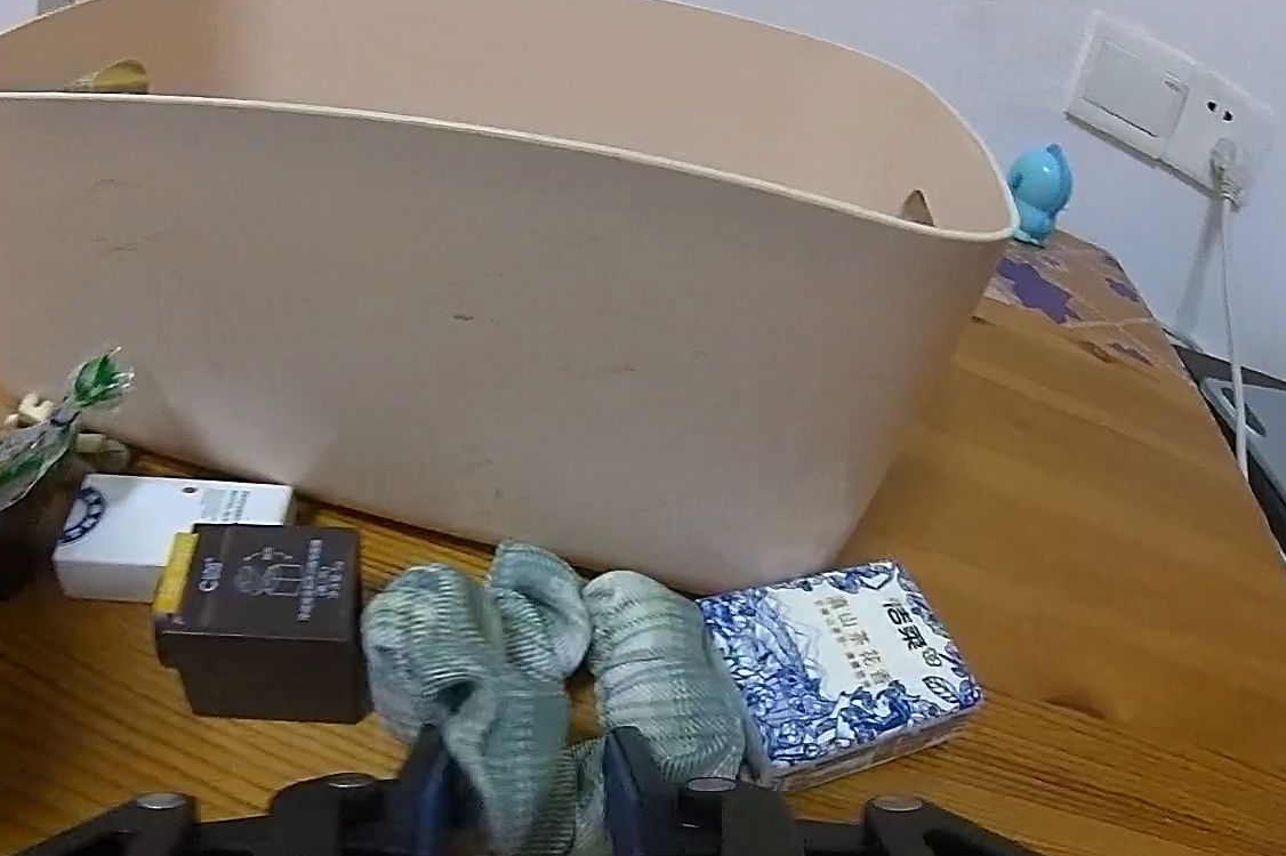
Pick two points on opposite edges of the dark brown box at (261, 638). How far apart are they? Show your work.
Real size ≈ 4.3 cm
Edges: (260, 720), (263, 526)
Size in the image = √((263 - 260)² + (720 - 526)²) = 194 px
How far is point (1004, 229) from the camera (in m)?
0.138
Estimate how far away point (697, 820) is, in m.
0.096
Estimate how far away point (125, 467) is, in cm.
22.9
